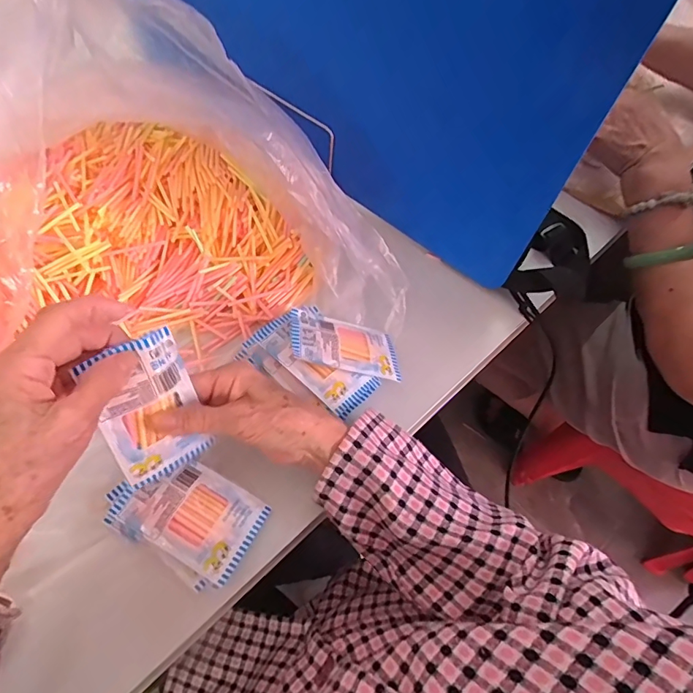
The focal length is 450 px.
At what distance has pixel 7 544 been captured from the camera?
0.219 m

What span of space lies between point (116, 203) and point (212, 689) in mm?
480

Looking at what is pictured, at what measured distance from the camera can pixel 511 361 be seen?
79.7 cm

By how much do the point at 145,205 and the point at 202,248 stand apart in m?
0.079

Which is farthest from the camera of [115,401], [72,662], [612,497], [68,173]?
[612,497]

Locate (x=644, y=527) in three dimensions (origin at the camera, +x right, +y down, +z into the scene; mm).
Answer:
(649, 394, 982)

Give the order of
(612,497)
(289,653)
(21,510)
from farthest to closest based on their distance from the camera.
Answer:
(612,497), (289,653), (21,510)

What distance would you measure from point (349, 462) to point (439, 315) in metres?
0.248

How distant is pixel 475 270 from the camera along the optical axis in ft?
1.592

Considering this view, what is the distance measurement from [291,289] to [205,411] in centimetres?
18.1

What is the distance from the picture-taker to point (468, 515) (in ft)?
1.121

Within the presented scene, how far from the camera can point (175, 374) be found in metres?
0.313

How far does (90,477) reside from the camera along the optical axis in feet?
1.152

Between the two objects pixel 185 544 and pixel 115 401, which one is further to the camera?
pixel 185 544

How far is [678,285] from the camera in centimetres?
48.0

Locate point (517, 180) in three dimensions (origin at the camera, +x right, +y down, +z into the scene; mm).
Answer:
(153, -148, 404)

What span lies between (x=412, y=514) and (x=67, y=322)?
257mm

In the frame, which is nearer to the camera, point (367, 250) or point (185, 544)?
point (185, 544)

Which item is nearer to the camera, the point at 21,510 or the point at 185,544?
the point at 21,510

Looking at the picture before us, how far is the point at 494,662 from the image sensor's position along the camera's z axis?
0.755 feet

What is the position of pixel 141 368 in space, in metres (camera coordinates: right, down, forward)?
(-0.134, 0.015, 0.294)

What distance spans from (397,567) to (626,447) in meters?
0.459

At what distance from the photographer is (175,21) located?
14.44 inches
